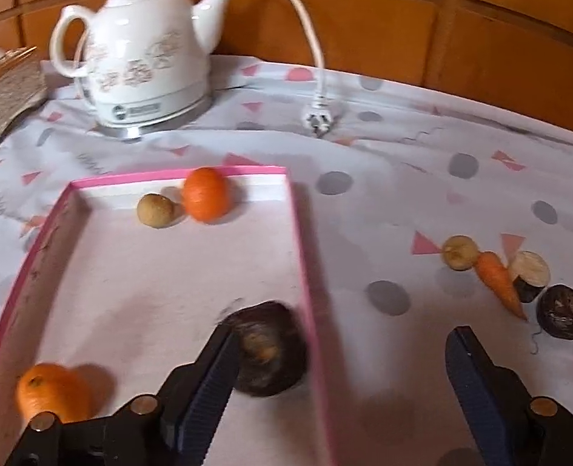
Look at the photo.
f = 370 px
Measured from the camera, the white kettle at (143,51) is 32.4 cm away.
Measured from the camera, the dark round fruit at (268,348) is 17.2 cm away.
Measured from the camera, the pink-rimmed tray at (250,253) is 25.2 cm away.
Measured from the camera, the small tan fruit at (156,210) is 25.9 cm away.
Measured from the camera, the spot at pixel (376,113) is 42.3 cm away.
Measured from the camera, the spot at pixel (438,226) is 28.1 cm away.
